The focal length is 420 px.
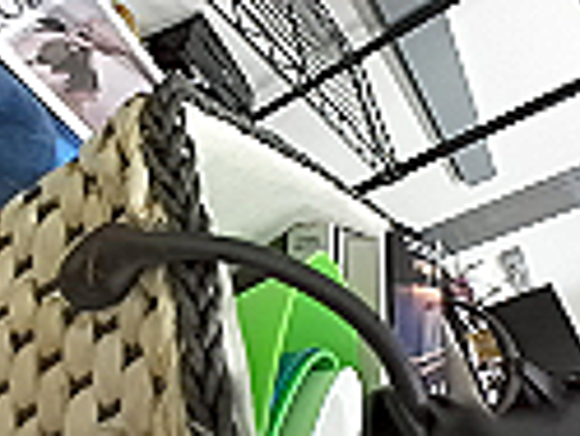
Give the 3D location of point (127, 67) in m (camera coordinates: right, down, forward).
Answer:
(-0.248, -0.232, 0.668)

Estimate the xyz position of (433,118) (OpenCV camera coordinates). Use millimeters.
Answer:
(439, -304, 1243)

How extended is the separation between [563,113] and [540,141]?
0.471 feet

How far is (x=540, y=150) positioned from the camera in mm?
1519

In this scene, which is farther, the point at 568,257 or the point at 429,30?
the point at 568,257

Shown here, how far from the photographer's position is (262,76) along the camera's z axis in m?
1.081

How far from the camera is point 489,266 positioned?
8.630 ft

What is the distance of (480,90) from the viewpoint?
3.825ft

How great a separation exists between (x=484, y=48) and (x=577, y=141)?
0.775m

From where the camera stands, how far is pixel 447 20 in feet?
3.011

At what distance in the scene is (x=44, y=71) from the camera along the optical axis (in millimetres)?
587

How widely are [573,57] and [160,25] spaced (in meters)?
1.079

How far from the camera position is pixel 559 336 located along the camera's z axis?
6.051 ft

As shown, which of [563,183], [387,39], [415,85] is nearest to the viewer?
[387,39]

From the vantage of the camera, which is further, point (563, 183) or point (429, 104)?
point (563, 183)

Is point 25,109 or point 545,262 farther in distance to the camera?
point 545,262

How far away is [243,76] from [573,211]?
77.39 inches

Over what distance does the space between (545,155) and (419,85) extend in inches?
31.89

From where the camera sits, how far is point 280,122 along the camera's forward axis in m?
1.236

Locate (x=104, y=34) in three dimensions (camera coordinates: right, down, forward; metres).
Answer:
(-0.270, -0.268, 0.639)

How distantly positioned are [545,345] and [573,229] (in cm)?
90.7

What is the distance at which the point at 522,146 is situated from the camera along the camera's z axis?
145.8 centimetres

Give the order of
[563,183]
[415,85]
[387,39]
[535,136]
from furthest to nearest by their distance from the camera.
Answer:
[563,183], [535,136], [415,85], [387,39]
